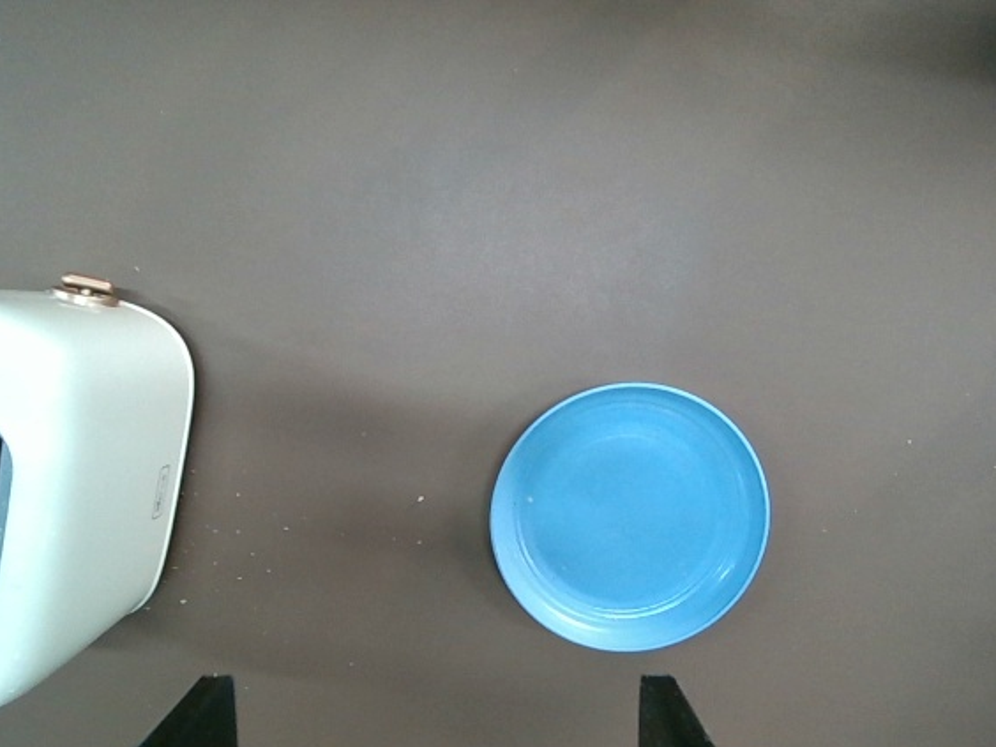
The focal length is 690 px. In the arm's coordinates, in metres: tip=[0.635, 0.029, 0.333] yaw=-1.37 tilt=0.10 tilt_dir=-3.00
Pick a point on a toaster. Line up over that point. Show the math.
Toaster: at (36, 511)
Where the gripper would land: (471, 428)
Offset right in the picture ≈ -0.217 m
Offset up in the picture ≈ -0.008 m
Picture right, in the arm's axes = (cos(yaw), sin(yaw)) = (cos(-1.37), sin(-1.37)) = (0.199, -0.980)
Picture up, in the arm's axes = (-sin(yaw), cos(yaw)) = (0.980, 0.199)
Move = offset right × picture right + offset up × picture up = -0.217 × (0.199, -0.980) + (-0.008) × (0.980, 0.199) = (-0.051, 0.211) m
New position = tip + move = (0.635, 0.029) + (-0.051, 0.211) = (0.584, 0.240) m
Length of the move = √((-0.051)² + 0.211²) = 0.217 m
Lined up before moving (within 0.02 m)? 0.217 ≥ 0.02, so no
